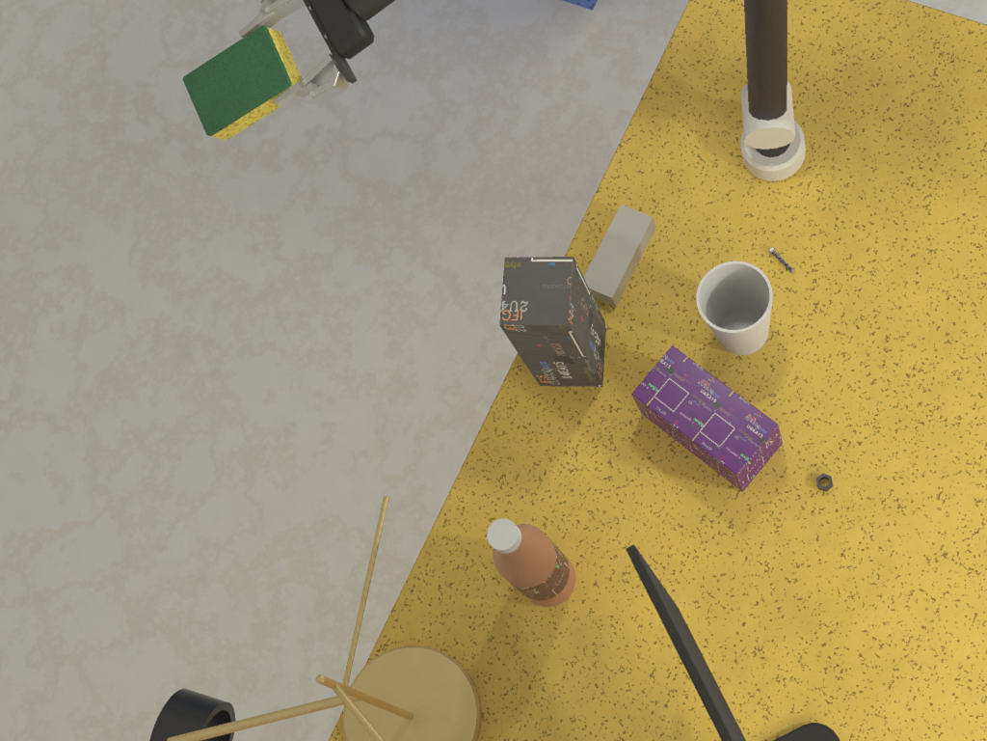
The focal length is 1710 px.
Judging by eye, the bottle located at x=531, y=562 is 1.67 meters from the camera.
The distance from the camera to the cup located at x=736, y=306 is 1.86 meters.
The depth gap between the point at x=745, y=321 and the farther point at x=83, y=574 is 0.87 meters.
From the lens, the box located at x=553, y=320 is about 1.69 meters away.
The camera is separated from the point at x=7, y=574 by 2.76 meters.
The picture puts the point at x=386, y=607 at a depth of 2.61 meters.
